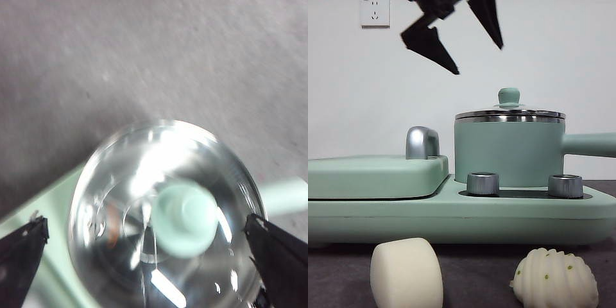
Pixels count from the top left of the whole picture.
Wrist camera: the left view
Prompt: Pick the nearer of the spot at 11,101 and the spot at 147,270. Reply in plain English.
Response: The nearer one is the spot at 147,270.

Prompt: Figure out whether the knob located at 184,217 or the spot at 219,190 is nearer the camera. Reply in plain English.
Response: That would be the knob located at 184,217.

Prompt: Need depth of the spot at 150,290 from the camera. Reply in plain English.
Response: 214 mm from the camera.

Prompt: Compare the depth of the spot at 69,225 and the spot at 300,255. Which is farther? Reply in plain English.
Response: Farther: the spot at 69,225

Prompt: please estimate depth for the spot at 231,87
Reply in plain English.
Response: Around 468 mm.

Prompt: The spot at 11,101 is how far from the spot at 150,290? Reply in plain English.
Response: About 281 mm apart.

